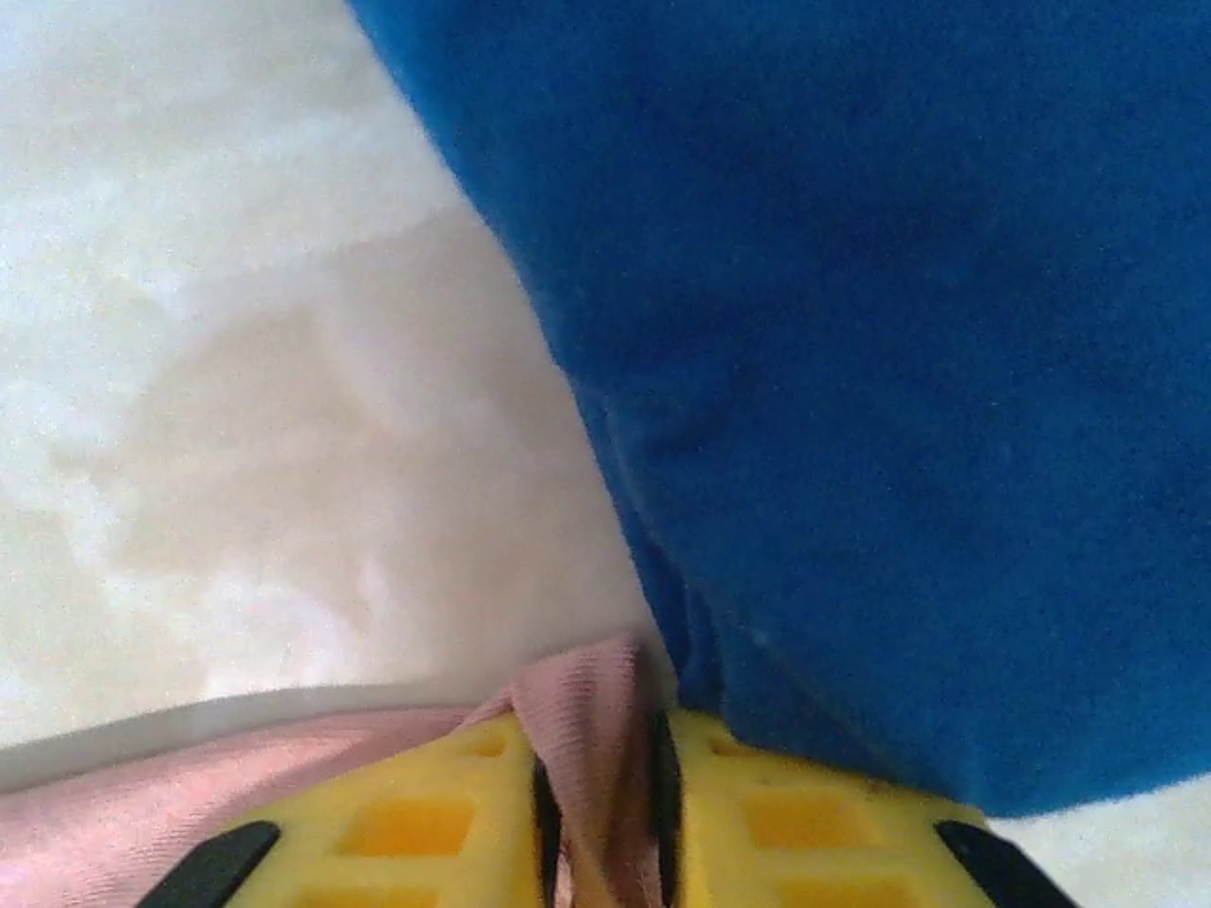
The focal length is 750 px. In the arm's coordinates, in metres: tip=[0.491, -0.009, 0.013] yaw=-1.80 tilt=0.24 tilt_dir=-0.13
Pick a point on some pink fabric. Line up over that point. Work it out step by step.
Pink fabric: pixel (89, 840)
Going straight down, the gripper lands at: (610, 743)
Gap right in the picture ≈ -0.066 m
Gap up in the picture ≈ -0.012 m
Picture right, in the arm's axes = (cos(yaw), sin(yaw)) = (cos(-1.80), sin(-1.80)) = (-0.227, -0.974)
Picture up, in the arm's axes = (-sin(yaw), cos(yaw)) = (0.974, -0.227)
Move = gap right × picture right + gap up × picture up = -0.066 × (-0.227, -0.974) + (-0.012) × (0.974, -0.227) = (0.003, 0.067) m
Target = tip + move = (0.491, -0.009) + (0.003, 0.067) = (0.494, 0.058) m
Distance to move = √(0.003² + 0.067²) = 0.067 m
Lined up before the move (within 0.02 m)? 0.067 ≥ 0.02, so no
